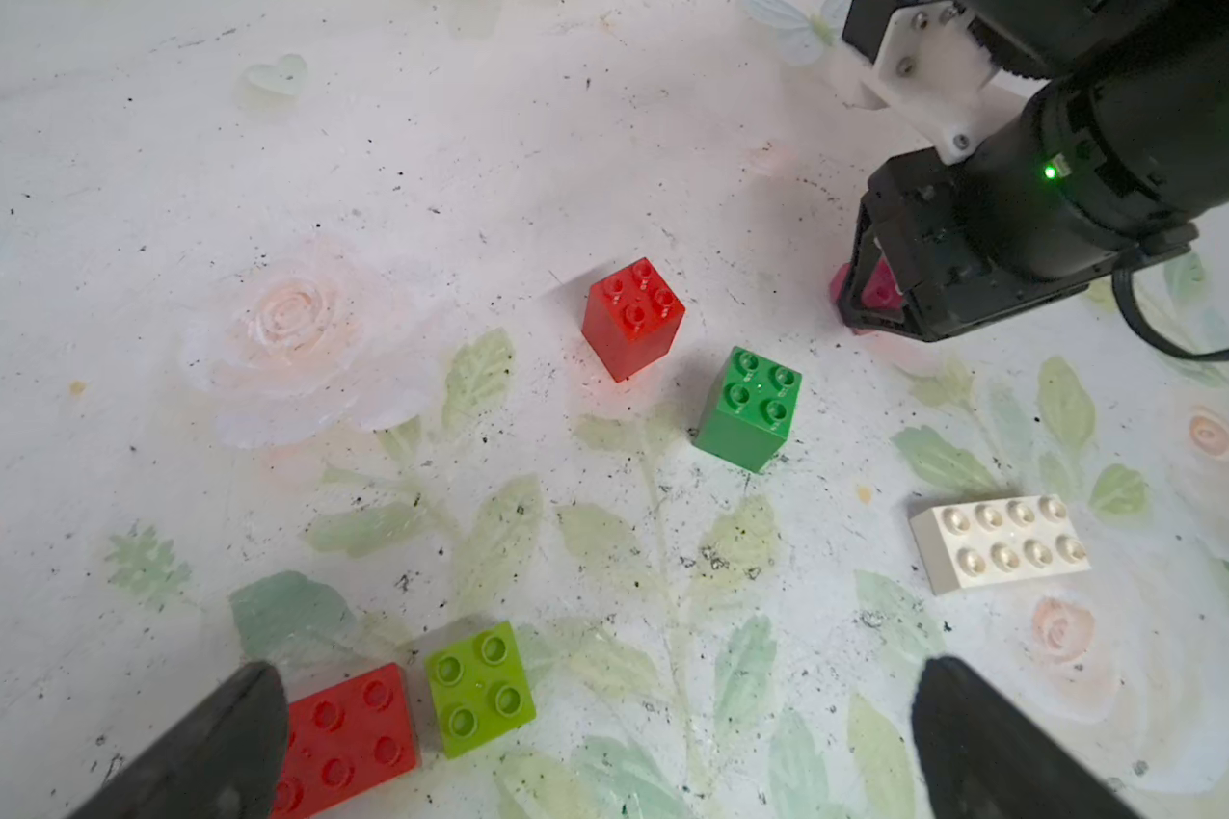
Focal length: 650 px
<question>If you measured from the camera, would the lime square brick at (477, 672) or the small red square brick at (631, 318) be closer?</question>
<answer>Going with the lime square brick.</answer>
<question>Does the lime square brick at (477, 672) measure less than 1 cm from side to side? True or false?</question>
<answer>false</answer>
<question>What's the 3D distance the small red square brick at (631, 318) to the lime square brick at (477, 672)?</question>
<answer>approx 5 in</answer>
